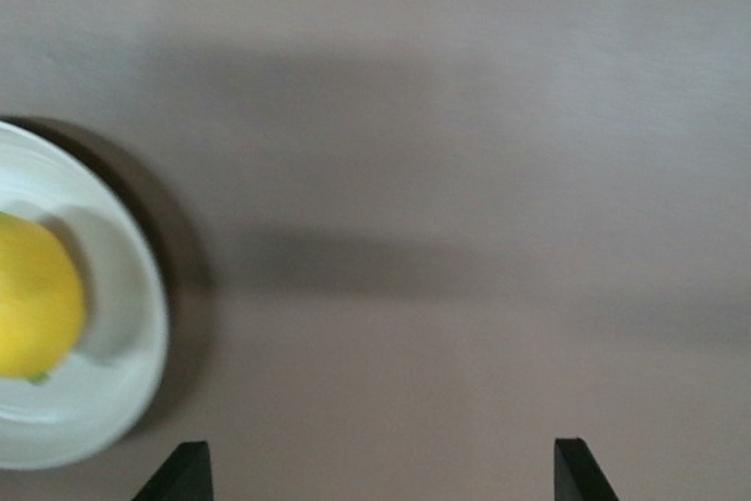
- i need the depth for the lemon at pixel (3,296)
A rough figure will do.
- ~27 cm.
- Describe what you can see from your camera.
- A white dish holding a rounded yellow object is partly in view at the left edge, casting a shadow on a plain greyish-brown surface. The rest of the surface is empty apart from some soft shadows. The two dark tips of my gripper show at the bottom.
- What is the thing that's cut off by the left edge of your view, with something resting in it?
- A white plate or shallow bowl
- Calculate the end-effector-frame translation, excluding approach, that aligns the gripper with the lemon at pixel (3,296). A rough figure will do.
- Left 18 cm, then up 2 cm.
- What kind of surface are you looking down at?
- A plain, greyish-brown surface
